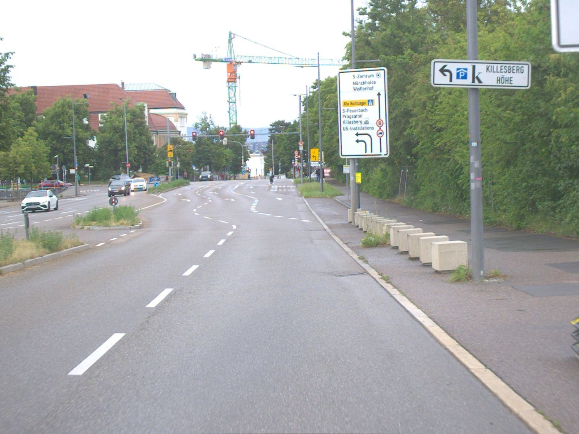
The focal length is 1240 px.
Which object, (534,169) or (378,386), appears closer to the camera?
(378,386)

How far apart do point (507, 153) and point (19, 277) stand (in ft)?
49.5

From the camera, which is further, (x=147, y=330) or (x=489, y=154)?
(x=489, y=154)

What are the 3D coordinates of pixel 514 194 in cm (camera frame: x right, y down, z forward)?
(603, -60, 3327)

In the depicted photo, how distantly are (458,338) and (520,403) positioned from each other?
3.63m

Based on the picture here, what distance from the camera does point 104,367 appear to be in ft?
35.7

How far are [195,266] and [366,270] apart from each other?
334cm

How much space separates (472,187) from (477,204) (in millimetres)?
878

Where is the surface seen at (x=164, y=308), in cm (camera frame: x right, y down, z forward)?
(-162, 118, 1598)

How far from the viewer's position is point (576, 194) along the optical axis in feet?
94.0

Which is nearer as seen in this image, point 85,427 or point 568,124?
point 85,427

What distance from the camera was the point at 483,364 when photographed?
1070cm

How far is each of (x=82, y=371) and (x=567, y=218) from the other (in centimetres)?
2178

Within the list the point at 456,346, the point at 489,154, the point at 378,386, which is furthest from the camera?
the point at 489,154

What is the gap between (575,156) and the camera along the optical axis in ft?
93.6

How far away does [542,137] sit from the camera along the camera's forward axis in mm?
32049

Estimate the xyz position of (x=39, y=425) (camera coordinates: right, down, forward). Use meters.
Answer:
(-1.67, 1.38, 8.31)

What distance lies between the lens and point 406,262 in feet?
78.8

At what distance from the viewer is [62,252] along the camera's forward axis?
27.3 meters

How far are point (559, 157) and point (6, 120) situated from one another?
44.5ft

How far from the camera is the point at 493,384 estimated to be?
9.69 meters

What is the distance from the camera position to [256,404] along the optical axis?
8.99 metres

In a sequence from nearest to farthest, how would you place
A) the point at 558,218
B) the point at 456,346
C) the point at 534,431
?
the point at 534,431
the point at 456,346
the point at 558,218
